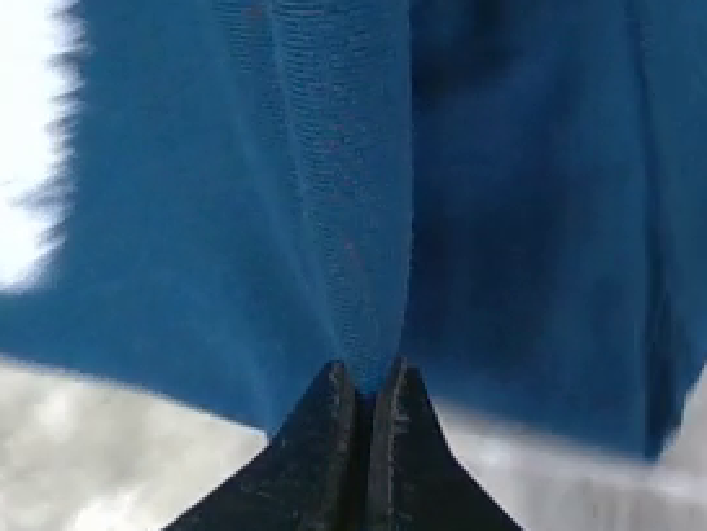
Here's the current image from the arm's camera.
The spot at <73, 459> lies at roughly 0.224 m from the camera.
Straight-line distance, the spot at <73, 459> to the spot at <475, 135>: 0.115 m.
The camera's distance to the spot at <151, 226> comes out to 0.171 m.
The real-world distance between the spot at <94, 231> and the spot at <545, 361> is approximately 0.083 m.
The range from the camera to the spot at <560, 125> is 0.172 m.
